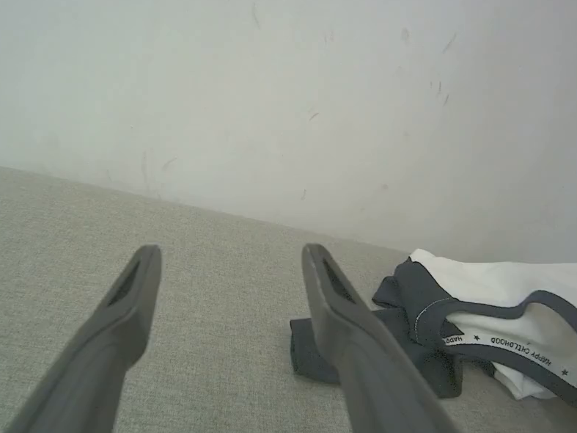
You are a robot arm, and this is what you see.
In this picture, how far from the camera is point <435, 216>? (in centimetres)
65.8 centimetres
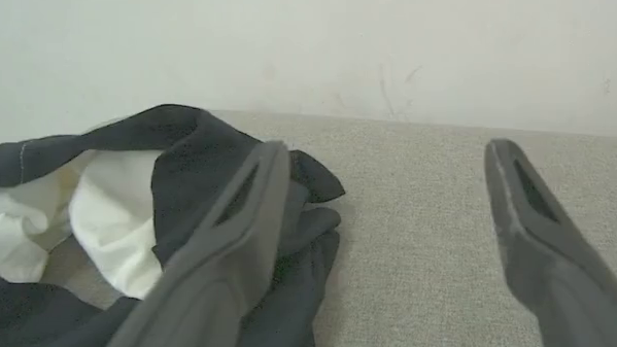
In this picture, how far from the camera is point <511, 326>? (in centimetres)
26.1 centimetres
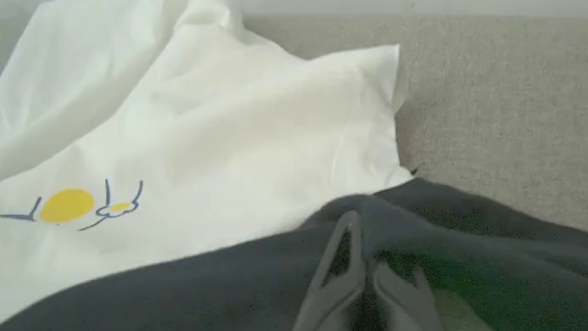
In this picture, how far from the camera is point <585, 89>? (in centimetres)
21.8 centimetres
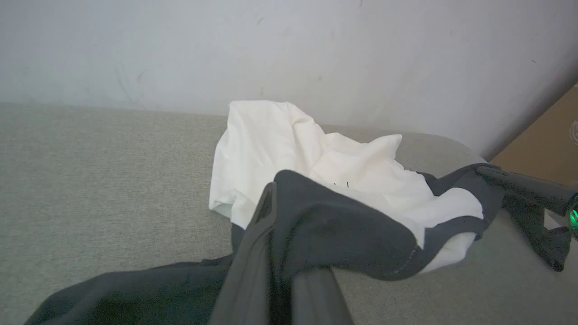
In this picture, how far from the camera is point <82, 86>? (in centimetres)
38.8 centimetres
